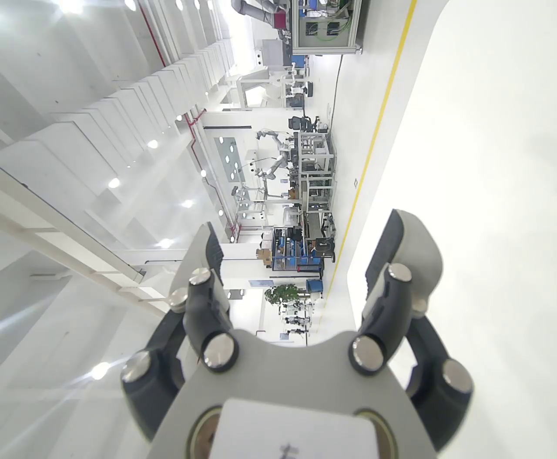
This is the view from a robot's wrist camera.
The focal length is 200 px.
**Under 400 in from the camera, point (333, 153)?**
Yes.

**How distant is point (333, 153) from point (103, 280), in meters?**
Straight line: 5.469 m.

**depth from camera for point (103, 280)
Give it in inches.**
153.1 in from the camera.

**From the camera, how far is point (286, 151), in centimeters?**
The camera is 447.0 cm from point (286, 151).

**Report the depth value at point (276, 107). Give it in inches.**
About 256.8 in.

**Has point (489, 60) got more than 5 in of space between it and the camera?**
Yes.

